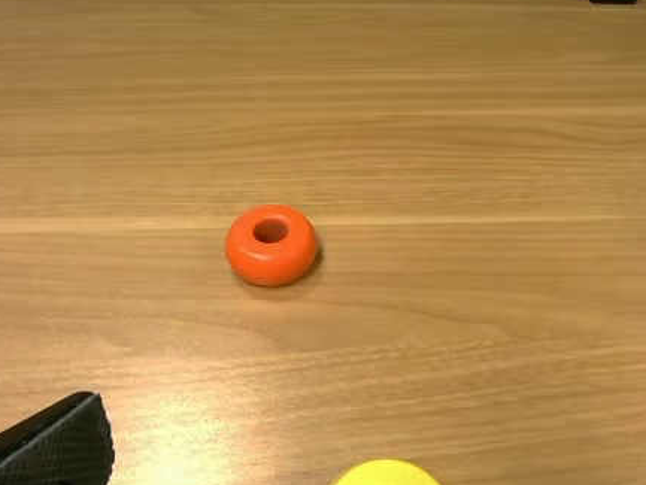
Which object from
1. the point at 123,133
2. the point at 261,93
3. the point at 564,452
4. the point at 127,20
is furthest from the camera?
the point at 127,20

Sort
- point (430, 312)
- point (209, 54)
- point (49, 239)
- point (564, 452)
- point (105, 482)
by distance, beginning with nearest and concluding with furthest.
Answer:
point (105, 482) → point (564, 452) → point (430, 312) → point (49, 239) → point (209, 54)

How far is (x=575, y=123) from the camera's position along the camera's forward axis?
1.242 feet

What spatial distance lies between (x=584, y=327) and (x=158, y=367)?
0.614ft

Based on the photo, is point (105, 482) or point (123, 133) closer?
point (105, 482)

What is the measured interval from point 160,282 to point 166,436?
0.261ft

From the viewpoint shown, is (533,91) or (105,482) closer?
(105,482)

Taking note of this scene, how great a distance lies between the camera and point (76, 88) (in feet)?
1.352

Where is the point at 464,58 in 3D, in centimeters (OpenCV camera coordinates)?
(11.1, -14.3, 44.3)

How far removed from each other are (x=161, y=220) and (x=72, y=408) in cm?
24.3

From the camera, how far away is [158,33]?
0.472 meters

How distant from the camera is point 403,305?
0.270m

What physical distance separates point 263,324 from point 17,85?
10.91 inches

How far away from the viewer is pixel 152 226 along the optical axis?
311 millimetres

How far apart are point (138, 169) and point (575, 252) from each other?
0.811 ft

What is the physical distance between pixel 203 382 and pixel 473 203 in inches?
6.78

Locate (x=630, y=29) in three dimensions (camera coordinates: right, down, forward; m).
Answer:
(0.272, -0.190, 0.486)

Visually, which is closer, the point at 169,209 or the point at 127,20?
the point at 169,209

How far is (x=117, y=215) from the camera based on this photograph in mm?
317

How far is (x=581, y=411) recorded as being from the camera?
0.228 metres

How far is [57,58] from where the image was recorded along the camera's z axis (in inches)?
17.40

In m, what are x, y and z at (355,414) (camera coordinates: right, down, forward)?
(0.013, 0.067, 0.231)

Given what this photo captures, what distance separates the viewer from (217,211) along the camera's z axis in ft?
1.047
